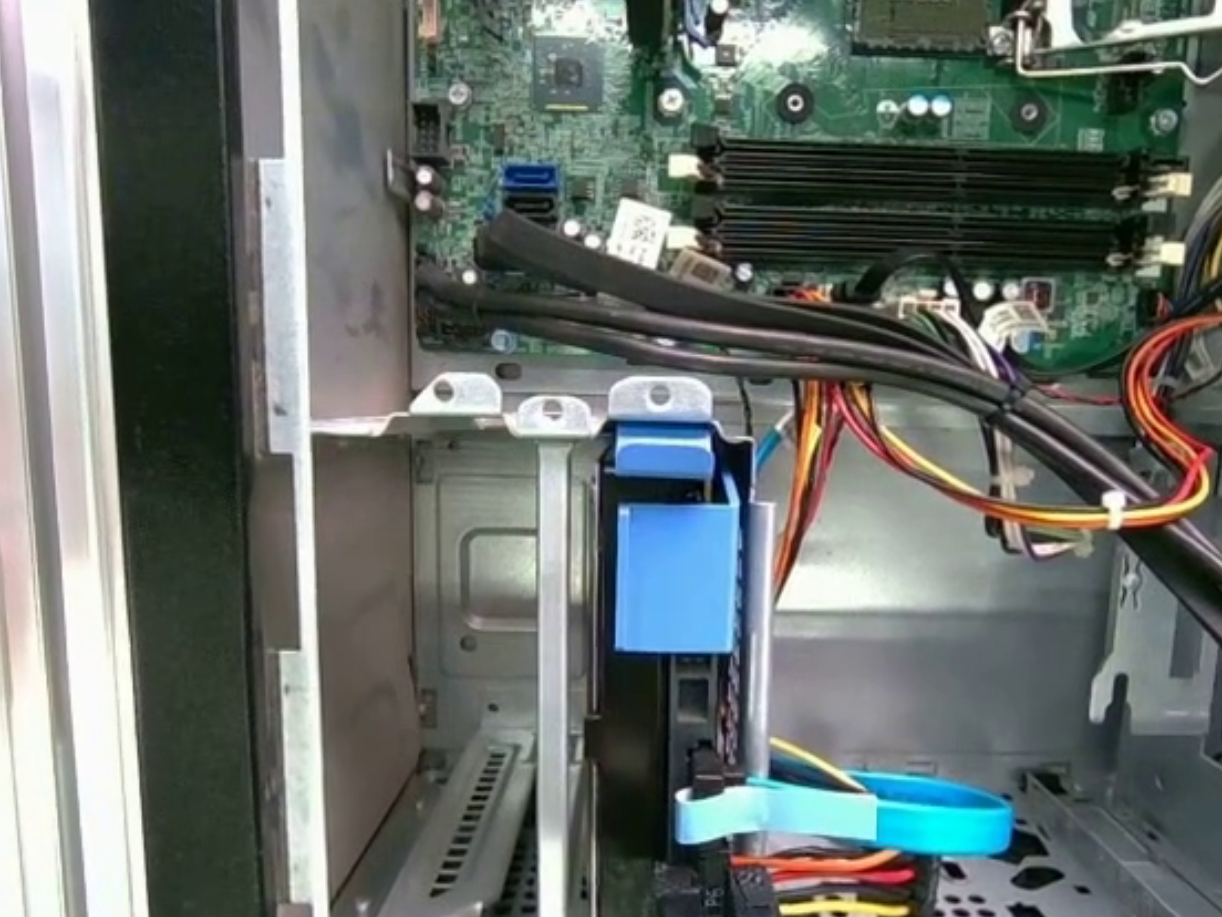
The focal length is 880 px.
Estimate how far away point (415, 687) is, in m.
0.300
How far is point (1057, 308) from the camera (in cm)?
28.5
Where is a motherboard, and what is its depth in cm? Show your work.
Pixel: (744, 140)
Edge pixels: (411, 79), (1169, 204)
Size in pixels = sqrt((1169 - 411)**2 + (204 - 79)**2) = 768 px
Physical size ~ 23.9 cm
Depth = focal length * physical size / size in pixels = 880 * 23.9 / 768 = 27.4 cm
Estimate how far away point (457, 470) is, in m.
0.302
